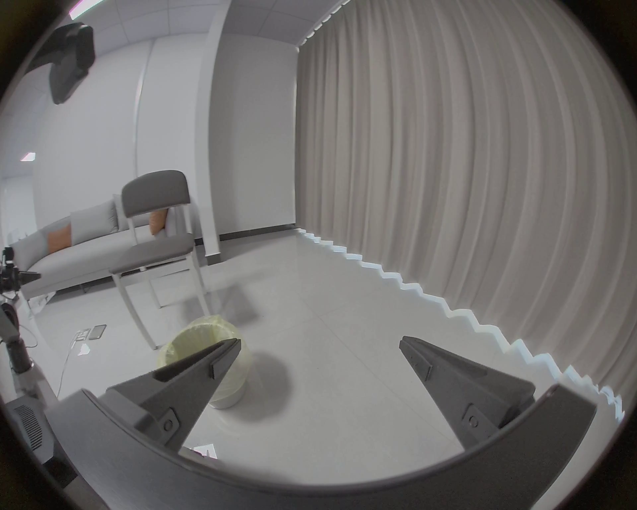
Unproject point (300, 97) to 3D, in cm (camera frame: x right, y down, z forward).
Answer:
(-24.5, -212.0, 179.6)

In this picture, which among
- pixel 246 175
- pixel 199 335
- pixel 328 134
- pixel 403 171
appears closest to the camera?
pixel 199 335

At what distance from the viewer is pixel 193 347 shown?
1.578 ft

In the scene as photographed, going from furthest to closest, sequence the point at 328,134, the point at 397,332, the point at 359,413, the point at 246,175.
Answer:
1. the point at 246,175
2. the point at 328,134
3. the point at 397,332
4. the point at 359,413

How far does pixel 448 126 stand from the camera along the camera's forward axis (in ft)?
2.183

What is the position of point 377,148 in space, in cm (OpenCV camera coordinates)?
(44.0, -80.2, 112.5)

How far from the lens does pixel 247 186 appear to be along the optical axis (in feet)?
6.688

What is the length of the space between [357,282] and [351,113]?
1489 mm

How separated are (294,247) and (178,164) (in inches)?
67.15

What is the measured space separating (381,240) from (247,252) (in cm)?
132.4

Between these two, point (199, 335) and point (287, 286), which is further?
point (287, 286)

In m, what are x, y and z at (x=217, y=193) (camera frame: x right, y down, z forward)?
(-1.247, -0.775, 1.871)

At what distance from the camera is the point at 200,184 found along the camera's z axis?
3.923 feet

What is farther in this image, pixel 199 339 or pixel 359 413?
pixel 199 339

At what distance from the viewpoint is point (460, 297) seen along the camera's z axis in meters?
0.819

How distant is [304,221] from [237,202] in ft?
3.051

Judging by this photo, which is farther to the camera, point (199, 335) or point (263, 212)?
point (263, 212)

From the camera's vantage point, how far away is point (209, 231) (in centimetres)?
136.5

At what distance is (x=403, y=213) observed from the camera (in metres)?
1.112

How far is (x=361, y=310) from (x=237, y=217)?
6.317ft

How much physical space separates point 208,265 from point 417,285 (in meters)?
1.764

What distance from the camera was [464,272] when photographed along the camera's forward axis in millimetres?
773

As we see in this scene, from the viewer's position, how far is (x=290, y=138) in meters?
2.100
